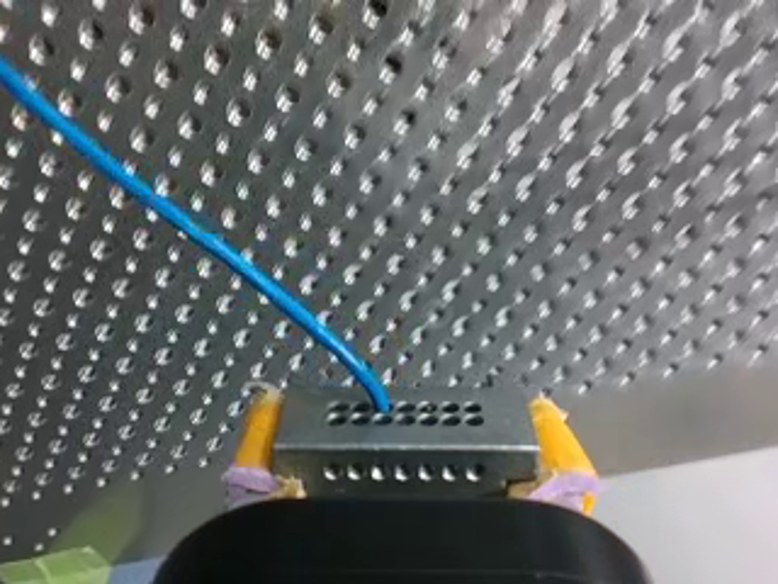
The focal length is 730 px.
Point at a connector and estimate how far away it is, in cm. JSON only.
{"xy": [404, 468], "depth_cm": 12.1}
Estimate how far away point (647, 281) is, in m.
0.32
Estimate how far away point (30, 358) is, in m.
0.35
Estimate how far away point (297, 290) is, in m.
0.33
